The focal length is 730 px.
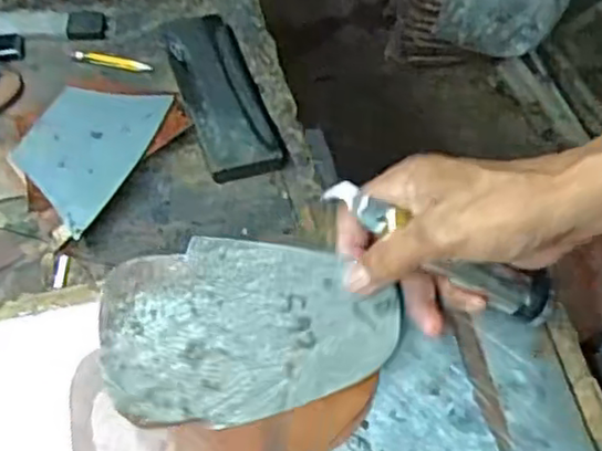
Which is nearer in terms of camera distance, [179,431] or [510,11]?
[179,431]

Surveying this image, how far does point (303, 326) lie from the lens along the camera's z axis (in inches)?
15.90

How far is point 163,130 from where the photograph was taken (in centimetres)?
52.6

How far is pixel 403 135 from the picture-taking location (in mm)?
1656

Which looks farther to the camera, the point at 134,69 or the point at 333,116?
the point at 333,116

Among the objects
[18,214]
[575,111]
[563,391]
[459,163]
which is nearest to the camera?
[459,163]

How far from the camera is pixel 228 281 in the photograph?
39.7 cm

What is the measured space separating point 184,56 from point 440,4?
110.3 cm

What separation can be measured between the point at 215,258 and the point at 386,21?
1.669 metres

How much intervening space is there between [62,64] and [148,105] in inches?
3.55

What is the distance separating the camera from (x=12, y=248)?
489 mm

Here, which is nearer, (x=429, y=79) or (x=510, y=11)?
(x=510, y=11)

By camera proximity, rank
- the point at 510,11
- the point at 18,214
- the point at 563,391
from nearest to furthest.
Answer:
the point at 563,391 < the point at 18,214 < the point at 510,11

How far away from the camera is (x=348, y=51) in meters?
1.717

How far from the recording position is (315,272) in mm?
401

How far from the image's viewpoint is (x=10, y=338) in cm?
42.6

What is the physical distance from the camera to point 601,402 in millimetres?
419

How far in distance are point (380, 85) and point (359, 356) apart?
4.434ft

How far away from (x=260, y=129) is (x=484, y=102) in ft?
4.162

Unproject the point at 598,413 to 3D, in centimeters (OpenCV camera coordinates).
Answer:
(17.0, 10.8, 41.5)

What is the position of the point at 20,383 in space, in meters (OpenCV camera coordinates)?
(-0.159, 0.089, 0.414)

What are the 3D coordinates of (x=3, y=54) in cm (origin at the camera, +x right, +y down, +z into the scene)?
(-22.5, -12.9, 56.3)

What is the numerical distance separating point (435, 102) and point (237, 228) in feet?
4.188
